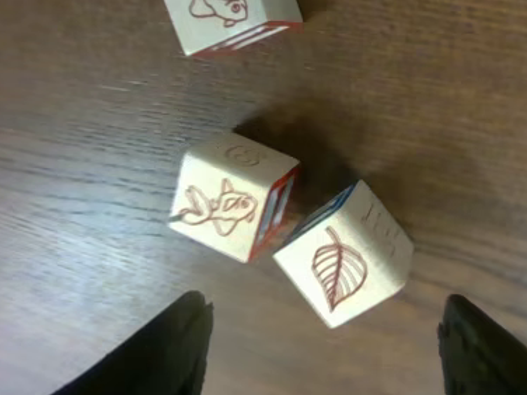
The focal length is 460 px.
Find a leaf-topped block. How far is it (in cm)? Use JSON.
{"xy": [344, 255], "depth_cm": 13.7}
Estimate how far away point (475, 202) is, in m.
0.154
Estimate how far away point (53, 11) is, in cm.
18.5
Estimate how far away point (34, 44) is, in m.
0.192
